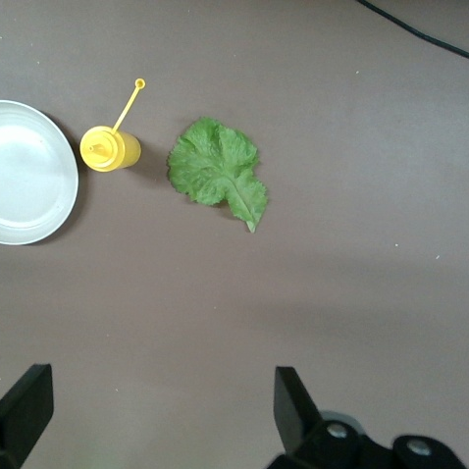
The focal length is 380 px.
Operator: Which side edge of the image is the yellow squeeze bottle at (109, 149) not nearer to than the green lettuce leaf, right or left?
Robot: right
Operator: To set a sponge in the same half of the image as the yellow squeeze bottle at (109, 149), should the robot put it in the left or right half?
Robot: left
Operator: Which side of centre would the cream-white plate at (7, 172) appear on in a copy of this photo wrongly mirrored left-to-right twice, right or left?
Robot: left
